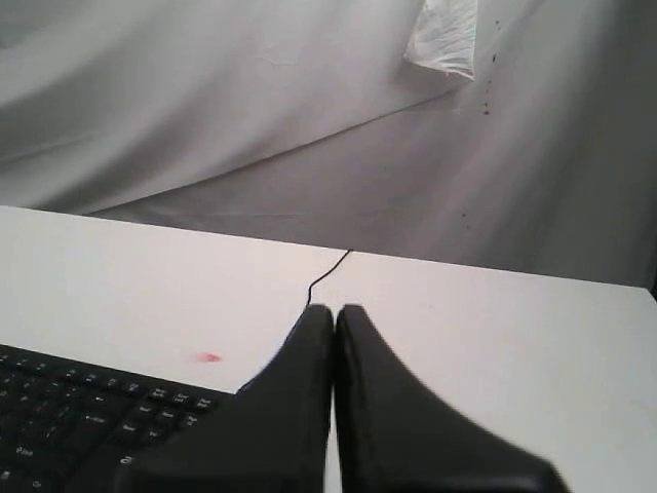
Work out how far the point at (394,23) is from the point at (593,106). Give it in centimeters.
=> 47.5 cm
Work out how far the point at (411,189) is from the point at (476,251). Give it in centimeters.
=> 22.9 cm
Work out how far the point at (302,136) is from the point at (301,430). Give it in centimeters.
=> 121.0 cm
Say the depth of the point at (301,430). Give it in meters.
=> 0.064 m
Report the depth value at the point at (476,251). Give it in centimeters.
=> 127.3 cm
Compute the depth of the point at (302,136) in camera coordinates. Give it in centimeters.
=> 124.7 cm
